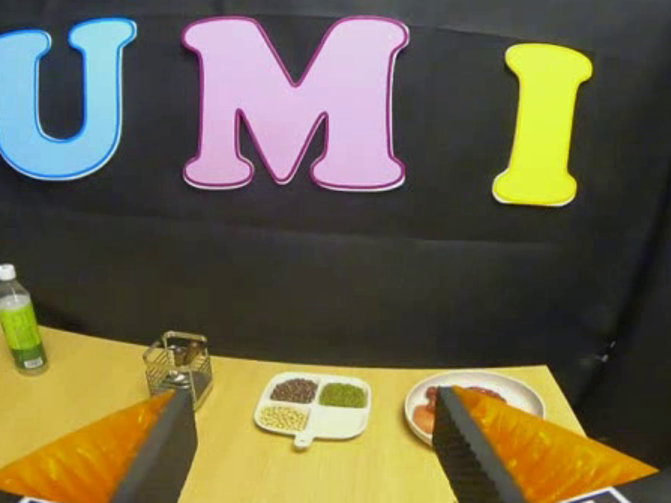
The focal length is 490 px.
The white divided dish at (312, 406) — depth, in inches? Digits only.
27.0
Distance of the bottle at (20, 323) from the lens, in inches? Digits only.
26.5
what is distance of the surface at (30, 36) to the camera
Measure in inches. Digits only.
28.0
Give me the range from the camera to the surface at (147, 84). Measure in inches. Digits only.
29.5
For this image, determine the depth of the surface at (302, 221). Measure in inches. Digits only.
32.6
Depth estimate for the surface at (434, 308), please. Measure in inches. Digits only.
34.7
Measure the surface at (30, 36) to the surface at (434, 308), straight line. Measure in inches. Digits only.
37.8
